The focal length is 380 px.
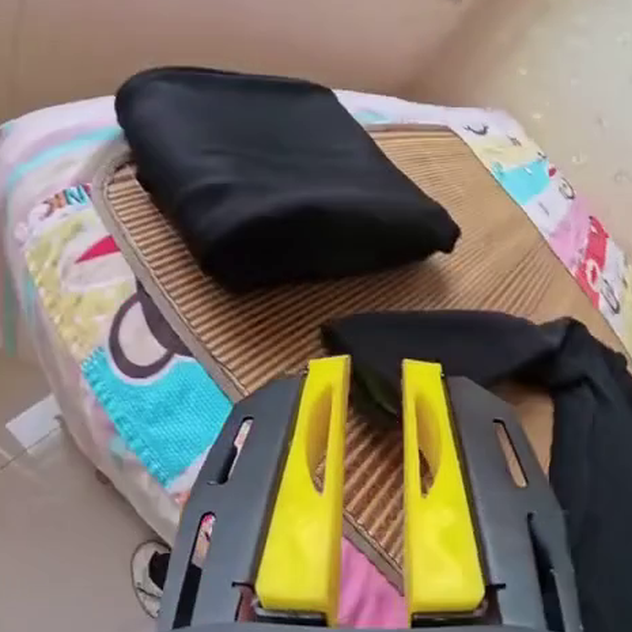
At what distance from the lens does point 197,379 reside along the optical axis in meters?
0.312

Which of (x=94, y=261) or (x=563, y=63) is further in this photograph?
(x=563, y=63)

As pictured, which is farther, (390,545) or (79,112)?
(79,112)

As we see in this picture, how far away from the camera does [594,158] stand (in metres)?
1.240

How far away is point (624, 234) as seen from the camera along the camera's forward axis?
1.244 m

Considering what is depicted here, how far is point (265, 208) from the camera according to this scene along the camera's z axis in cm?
30.5

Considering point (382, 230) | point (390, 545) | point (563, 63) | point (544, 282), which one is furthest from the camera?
point (563, 63)

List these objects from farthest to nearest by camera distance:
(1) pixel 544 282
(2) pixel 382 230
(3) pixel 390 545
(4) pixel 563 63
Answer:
(4) pixel 563 63 > (1) pixel 544 282 > (2) pixel 382 230 > (3) pixel 390 545

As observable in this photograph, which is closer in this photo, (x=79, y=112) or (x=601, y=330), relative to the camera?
(x=79, y=112)

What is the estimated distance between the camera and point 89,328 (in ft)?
1.010

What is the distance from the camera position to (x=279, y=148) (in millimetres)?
406

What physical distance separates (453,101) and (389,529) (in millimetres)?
1811

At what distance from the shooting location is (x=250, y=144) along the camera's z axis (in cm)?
38.3

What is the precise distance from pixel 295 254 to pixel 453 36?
1728mm

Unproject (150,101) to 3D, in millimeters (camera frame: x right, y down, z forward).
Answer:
(-174, -221, 351)

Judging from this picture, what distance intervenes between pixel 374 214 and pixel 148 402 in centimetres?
27.4

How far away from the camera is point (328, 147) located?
452 mm

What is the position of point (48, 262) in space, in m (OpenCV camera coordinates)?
(-0.250, -0.055, 0.316)

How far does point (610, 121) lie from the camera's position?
114.4cm

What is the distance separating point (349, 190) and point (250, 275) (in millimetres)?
133

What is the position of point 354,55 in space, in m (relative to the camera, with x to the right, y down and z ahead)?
(0.107, -0.996, 1.294)

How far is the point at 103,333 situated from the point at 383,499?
285mm

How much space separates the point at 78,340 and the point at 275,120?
0.318 meters
